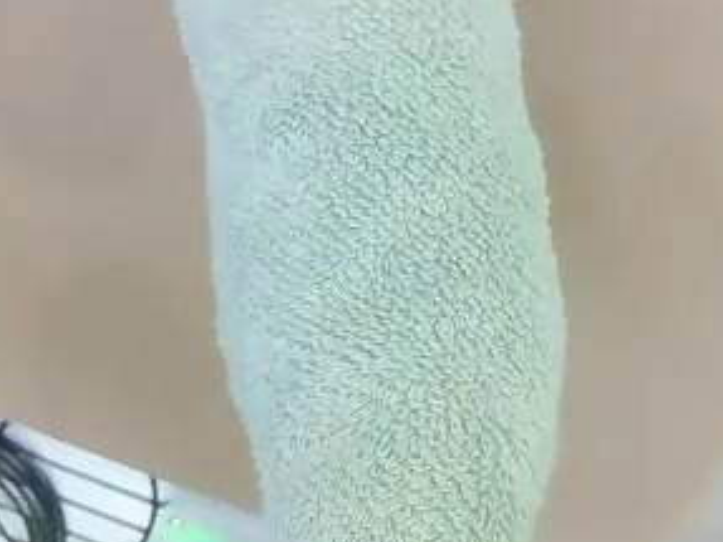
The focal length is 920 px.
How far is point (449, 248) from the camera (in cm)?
12.1
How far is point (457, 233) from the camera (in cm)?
12.3
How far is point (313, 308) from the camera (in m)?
0.118
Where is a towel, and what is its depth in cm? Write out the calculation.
Pixel: (376, 185)
Opposite edges: (217, 306), (553, 255)
Size in pixels = sqrt((553 - 217)^2 + (306 - 255)^2) = 340 px
True size ≈ 4.9 cm
Distance from the camera = focal length * true size / size in pixels = 920 * 4.9 / 340 = 13.3 cm
